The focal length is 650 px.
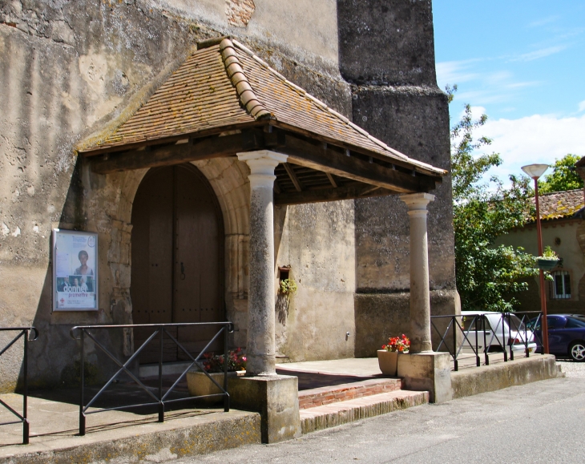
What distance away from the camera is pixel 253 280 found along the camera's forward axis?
268 inches

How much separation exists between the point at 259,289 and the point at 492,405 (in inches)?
163

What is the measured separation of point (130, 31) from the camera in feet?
29.0

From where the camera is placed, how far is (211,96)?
7.87 meters

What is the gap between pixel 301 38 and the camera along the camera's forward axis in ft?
39.2

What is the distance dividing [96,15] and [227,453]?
5770 millimetres

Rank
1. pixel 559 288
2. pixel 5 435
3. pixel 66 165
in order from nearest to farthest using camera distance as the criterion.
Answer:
pixel 5 435
pixel 66 165
pixel 559 288

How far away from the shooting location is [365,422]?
24.6 ft

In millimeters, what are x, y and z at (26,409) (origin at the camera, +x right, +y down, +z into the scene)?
(-1992, 1324, 4863)

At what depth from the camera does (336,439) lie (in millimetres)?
6590

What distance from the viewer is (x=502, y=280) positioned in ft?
68.0

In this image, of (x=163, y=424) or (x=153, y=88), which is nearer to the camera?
(x=163, y=424)

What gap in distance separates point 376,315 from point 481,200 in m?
10.3

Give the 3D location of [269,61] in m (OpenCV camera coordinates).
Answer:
(-0.38, -2.86, 10.91)

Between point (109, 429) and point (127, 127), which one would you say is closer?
point (109, 429)

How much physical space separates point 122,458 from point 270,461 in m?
1.26

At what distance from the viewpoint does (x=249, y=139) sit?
6.77m

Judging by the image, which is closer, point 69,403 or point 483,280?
point 69,403

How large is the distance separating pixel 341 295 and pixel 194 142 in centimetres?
590

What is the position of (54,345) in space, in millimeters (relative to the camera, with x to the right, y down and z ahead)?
(-2756, 1320, 7547)

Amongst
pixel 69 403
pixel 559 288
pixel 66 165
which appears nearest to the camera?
pixel 69 403

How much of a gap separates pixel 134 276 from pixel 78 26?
10.8 feet

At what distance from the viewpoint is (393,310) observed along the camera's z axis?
12.8 meters
